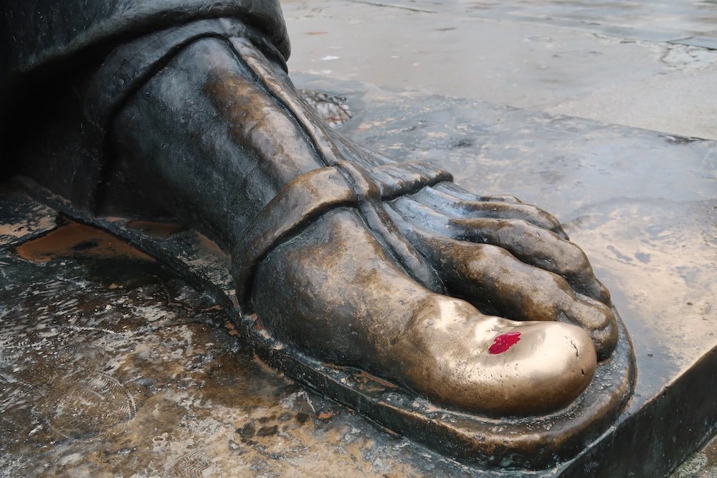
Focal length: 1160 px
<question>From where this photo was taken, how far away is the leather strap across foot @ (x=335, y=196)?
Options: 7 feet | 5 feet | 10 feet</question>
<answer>7 feet</answer>
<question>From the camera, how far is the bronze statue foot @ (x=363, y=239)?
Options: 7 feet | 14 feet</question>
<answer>7 feet</answer>
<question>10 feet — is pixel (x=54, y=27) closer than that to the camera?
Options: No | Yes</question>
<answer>Yes</answer>
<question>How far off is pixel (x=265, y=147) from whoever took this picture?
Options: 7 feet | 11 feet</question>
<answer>7 feet</answer>
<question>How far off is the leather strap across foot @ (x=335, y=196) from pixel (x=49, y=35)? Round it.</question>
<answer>2 feet</answer>
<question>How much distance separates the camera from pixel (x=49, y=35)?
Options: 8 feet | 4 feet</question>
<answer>8 feet</answer>
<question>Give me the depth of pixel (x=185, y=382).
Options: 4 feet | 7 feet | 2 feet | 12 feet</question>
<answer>7 feet</answer>
